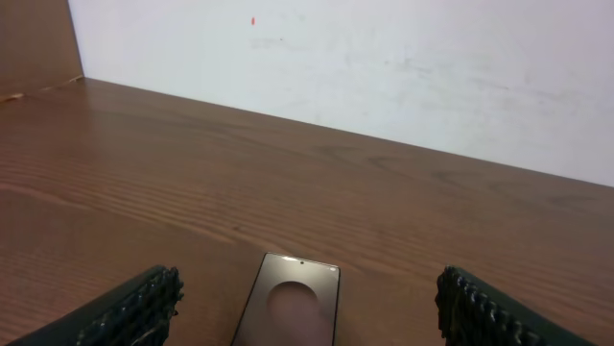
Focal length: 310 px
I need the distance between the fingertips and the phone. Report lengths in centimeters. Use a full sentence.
The phone sits 18.6 cm from the gripper's fingertips.
